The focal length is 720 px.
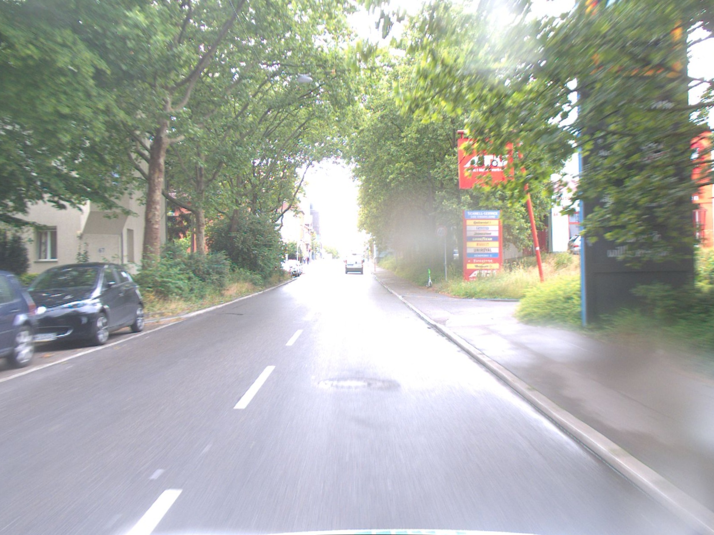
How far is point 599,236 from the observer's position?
45.0 feet

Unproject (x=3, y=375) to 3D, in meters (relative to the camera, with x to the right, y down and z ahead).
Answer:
(-4.89, 1.42, 10.09)

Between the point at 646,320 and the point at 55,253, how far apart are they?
2959cm

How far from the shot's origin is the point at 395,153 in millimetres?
42886

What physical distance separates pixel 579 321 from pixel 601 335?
6.35 feet

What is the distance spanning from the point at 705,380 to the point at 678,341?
2.05 meters

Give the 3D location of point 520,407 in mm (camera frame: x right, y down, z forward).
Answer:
(1783, 1458, 7842)

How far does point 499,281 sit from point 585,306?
53.6 ft

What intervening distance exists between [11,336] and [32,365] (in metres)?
0.98

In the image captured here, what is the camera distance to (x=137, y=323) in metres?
16.1

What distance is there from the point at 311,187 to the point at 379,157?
18936 millimetres

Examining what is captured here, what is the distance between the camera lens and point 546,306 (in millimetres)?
16515

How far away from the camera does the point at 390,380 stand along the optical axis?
384 inches

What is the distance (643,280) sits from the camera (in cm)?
1476

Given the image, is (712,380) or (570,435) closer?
(570,435)

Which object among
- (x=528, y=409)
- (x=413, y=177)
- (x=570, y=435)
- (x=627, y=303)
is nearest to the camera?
(x=570, y=435)

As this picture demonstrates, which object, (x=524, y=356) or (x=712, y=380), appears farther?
(x=524, y=356)

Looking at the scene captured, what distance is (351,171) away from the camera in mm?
59087

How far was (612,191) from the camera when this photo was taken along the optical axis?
43.3 feet

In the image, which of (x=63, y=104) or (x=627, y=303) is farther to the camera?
(x=63, y=104)

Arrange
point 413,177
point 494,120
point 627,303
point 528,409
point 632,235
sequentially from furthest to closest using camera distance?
1. point 413,177
2. point 627,303
3. point 632,235
4. point 494,120
5. point 528,409

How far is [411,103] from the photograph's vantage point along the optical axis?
11.6m

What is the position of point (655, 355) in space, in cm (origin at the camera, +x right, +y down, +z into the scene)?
(424, 119, 1015)
